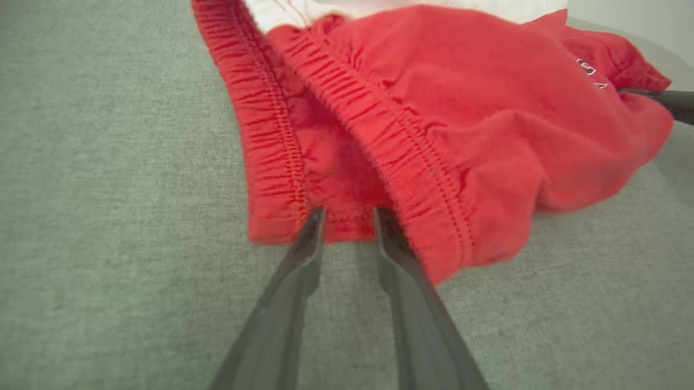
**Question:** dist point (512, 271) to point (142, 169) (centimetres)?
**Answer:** 15.0 cm

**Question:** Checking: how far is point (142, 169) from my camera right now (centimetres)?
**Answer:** 9.5 cm

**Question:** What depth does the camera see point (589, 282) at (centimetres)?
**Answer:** 11.6 cm

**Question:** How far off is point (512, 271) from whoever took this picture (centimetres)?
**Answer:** 10.9 cm

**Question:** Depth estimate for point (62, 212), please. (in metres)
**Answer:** 0.084 m

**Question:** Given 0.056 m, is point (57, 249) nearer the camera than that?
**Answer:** nope

